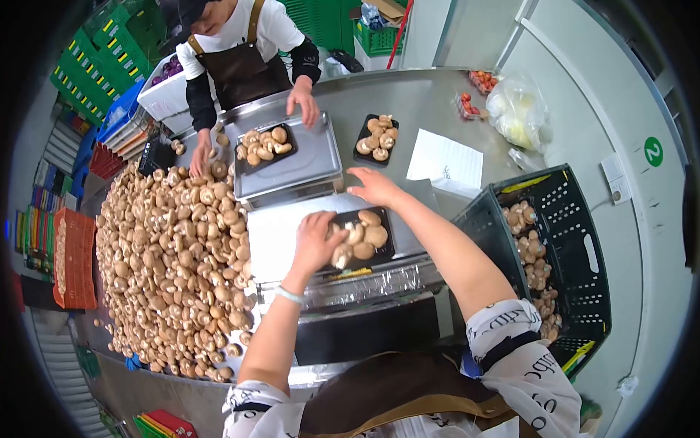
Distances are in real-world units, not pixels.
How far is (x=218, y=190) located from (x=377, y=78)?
28.47 inches

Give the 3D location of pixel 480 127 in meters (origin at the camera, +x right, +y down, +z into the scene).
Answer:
(0.510, -0.361, 0.731)

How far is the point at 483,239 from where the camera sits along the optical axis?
48.1 cm

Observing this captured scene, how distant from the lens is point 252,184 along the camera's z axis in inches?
23.13

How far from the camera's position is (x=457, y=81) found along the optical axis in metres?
0.76

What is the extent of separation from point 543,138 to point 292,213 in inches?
33.24

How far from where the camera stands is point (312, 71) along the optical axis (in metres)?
0.60

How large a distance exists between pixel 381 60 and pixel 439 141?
0.70m

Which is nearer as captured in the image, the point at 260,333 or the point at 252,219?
the point at 260,333

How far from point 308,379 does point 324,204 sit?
0.50m

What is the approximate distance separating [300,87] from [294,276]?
0.50 meters

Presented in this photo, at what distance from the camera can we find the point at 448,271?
34.5 cm

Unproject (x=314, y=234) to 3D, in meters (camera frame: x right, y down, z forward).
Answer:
(-0.067, 0.029, 0.429)

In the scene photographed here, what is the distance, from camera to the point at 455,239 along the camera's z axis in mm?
343

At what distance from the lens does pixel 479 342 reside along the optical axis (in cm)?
23.6

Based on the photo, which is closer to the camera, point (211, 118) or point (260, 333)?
point (260, 333)

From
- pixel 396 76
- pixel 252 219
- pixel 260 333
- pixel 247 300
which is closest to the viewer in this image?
pixel 260 333

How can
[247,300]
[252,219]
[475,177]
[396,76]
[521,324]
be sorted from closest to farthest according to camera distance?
[521,324], [252,219], [247,300], [475,177], [396,76]

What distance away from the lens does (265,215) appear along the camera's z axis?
1.681 ft

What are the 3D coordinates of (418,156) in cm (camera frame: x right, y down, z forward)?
(22.6, -20.8, 70.6)

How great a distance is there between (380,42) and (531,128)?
0.88 metres

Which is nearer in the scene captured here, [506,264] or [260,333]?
[260,333]

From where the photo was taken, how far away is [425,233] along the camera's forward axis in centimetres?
37.9
